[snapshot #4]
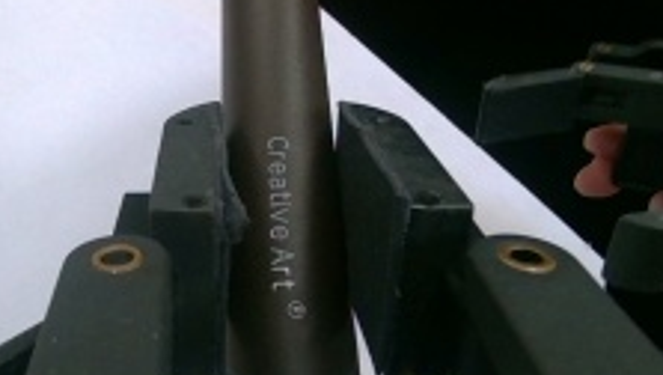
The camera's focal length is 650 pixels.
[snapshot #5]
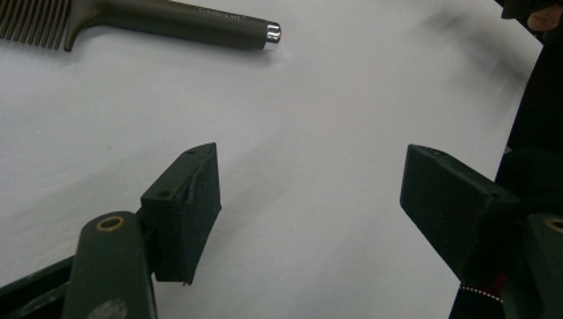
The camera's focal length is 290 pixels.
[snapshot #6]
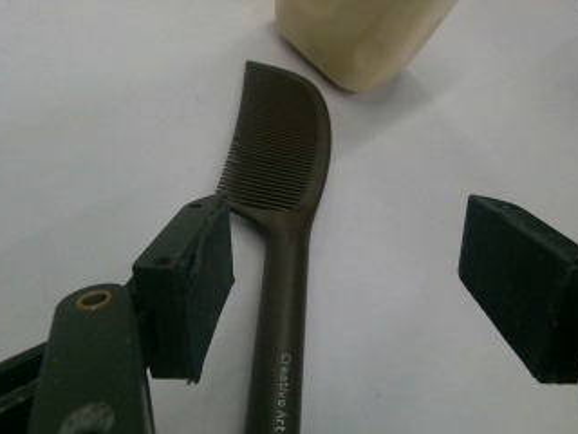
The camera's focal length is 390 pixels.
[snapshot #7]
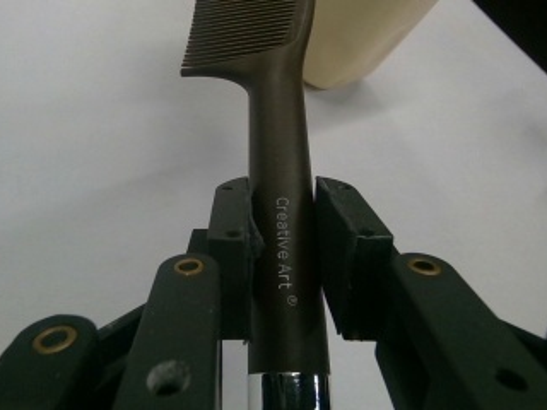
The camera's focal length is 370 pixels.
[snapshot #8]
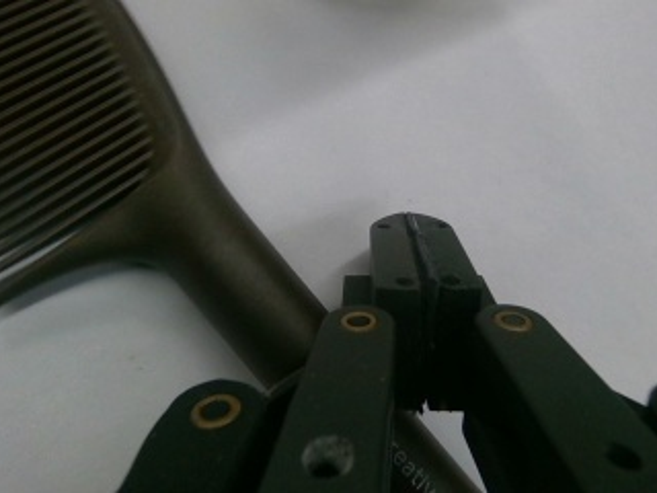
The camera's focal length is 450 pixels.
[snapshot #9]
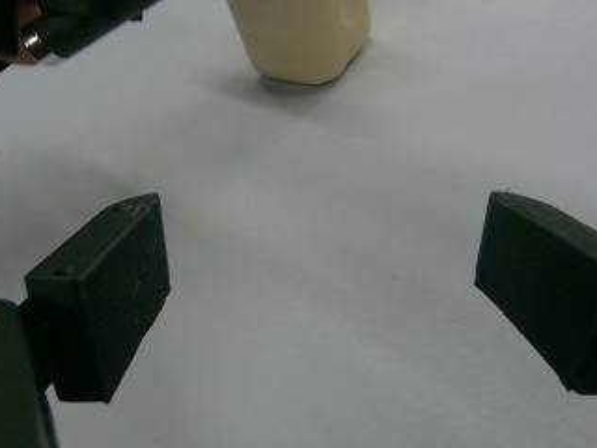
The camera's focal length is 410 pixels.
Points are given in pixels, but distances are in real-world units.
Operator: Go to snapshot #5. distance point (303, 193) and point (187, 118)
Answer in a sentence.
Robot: In the real scene, point (303, 193) and point (187, 118) are separated by 7.5 centimetres, point to point.
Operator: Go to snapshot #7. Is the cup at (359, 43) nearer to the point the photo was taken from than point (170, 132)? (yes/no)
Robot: no
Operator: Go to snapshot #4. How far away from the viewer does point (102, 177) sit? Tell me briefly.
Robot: Point (102, 177) has a depth from the camera of 26.7 centimetres.
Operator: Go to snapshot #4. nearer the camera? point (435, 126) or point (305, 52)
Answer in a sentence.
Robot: Between point (435, 126) and point (305, 52), the lens is nearest to point (305, 52).
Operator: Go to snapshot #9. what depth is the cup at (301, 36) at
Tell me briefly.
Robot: The cup at (301, 36) is at a depth of 27.7 centimetres.
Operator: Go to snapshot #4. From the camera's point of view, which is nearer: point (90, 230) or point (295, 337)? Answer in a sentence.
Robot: The nearer to the camera, of point (90, 230) and point (295, 337), is point (295, 337).
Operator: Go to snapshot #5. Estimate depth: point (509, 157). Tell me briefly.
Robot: Point (509, 157) sits 34.6 centimetres from the camera.
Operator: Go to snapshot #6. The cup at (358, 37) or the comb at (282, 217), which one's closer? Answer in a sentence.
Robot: Between the comb at (282, 217) and the cup at (358, 37), the one that comes first in depth is the comb.
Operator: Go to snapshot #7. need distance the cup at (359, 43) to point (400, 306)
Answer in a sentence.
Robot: The distance of the cup at (359, 43) from point (400, 306) is about 19.6 centimetres.
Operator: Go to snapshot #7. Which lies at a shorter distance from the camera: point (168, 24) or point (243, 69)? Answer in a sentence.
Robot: Comparing point (168, 24) and point (243, 69), the smaller distance from the camera belongs to point (243, 69).
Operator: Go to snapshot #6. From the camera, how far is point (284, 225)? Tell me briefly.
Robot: Measured from the camera, point (284, 225) is 17.4 centimetres away.
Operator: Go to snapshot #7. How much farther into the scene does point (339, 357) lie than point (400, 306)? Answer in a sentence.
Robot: From the viewpoint, point (339, 357) is farther than point (400, 306) by approximately 9.9 centimetres.
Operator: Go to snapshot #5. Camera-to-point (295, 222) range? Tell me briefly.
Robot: Looking through the camera, point (295, 222) is about 15.2 centimetres away.
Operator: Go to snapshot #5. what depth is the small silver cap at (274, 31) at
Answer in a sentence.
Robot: Along the camera's viewing axis, the small silver cap at (274, 31) is 18.6 centimetres out.
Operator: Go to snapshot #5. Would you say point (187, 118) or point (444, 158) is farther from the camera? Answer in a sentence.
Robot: Of point (187, 118) and point (444, 158), the more distant from the viewpoint is point (187, 118).
